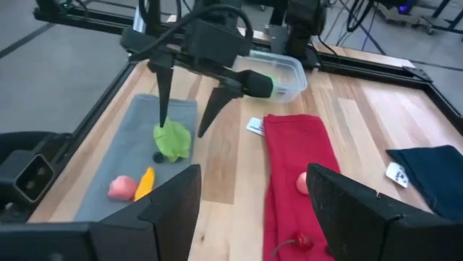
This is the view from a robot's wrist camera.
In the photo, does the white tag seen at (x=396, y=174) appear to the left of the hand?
no

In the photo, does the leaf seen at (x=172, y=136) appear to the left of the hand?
yes

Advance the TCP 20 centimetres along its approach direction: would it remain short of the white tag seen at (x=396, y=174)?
yes

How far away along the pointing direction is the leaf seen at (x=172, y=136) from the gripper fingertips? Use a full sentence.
Only counting the approach direction, the leaf seen at (x=172, y=136) is forward of the fingertip plane by 21.4 centimetres.

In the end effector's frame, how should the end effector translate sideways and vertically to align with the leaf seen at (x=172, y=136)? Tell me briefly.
Shift 9.6 centimetres to the left and 6.8 centimetres down.

